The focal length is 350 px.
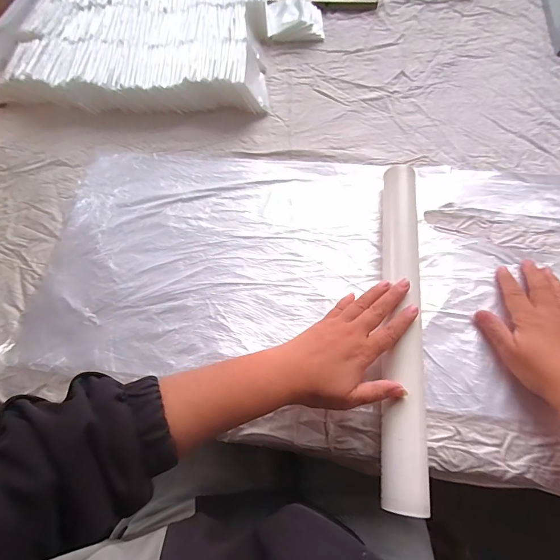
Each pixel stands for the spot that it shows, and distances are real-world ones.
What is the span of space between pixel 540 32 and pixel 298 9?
1.330 ft

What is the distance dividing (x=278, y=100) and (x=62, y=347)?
45.3cm

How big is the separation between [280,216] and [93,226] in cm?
24.1

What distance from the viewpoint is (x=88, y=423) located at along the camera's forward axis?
0.221 meters

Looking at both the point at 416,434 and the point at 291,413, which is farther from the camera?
the point at 291,413

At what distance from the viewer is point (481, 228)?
1.399 feet

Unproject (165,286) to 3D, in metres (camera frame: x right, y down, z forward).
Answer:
(-0.137, 0.007, 0.414)

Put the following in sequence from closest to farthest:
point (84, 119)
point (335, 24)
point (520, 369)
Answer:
point (520, 369)
point (84, 119)
point (335, 24)

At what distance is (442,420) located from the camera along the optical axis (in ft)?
1.132

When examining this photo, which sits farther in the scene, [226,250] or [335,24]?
[335,24]

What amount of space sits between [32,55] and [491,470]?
0.792 metres

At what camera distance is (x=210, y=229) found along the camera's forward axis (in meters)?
0.445

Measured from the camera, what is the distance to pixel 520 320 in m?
0.356

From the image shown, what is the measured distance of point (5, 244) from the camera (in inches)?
17.66

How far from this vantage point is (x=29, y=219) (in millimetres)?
461

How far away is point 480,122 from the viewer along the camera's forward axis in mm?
497

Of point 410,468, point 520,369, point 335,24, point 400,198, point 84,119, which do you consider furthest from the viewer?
point 335,24

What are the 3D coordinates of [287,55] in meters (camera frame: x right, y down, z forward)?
(0.013, -0.380, 0.579)

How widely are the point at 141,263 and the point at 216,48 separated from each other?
1.111ft

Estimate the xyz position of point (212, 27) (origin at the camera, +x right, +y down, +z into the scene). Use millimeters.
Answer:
(-103, -388, 524)

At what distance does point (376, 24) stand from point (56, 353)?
2.312 ft

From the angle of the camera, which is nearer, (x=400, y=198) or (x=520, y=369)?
(x=520, y=369)

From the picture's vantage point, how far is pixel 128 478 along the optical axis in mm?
232
